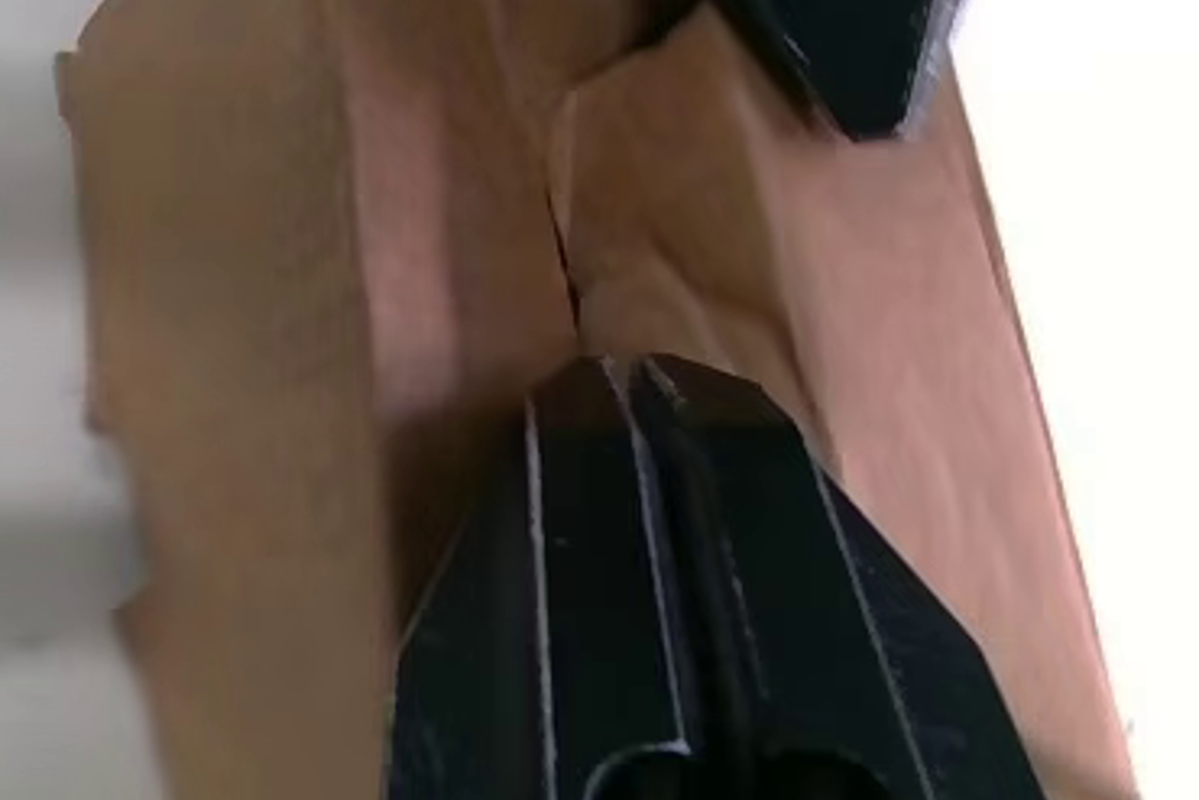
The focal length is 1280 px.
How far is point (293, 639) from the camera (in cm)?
10.0
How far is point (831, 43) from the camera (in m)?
0.103
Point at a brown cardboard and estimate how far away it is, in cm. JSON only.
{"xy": [361, 76], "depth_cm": 9.2}
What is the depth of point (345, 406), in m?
0.091
